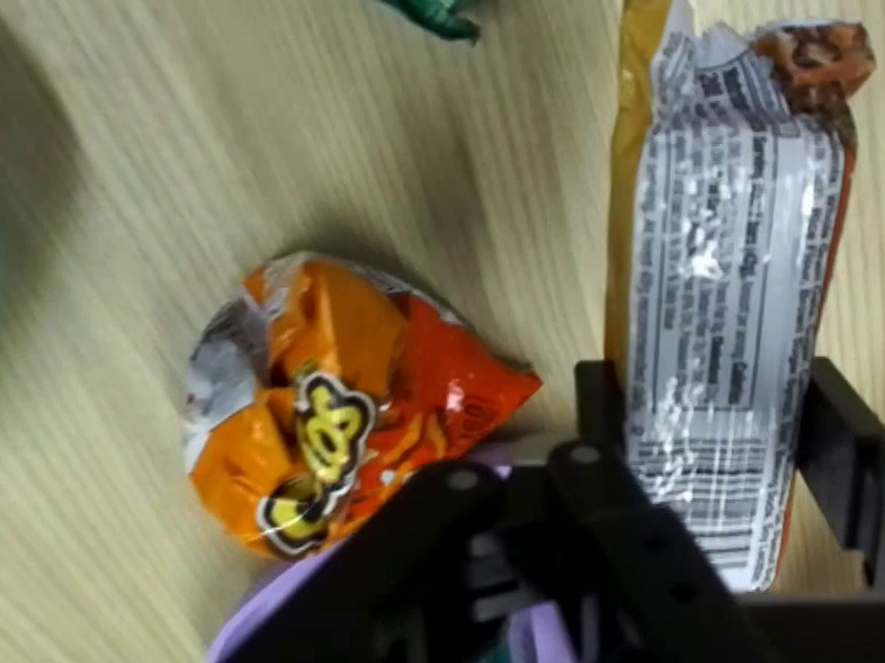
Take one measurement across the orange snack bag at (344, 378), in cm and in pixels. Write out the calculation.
Actual span ≈ 8.9 cm
Edge pixels: (206, 508), (434, 295)
Span in pixels = √((434 - 206)² + (508 - 295)²) = 312 px
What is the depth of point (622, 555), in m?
0.095
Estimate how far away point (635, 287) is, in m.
0.144
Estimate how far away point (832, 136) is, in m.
0.134
